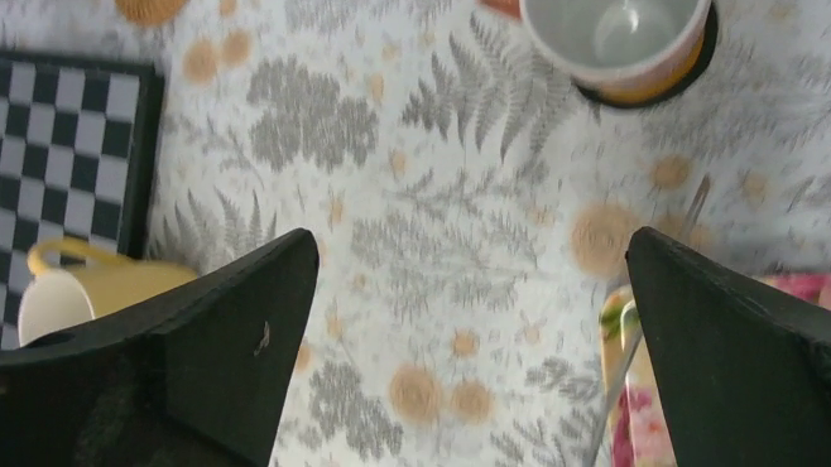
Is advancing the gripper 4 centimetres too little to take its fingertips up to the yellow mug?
Yes
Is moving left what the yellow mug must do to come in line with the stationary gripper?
No
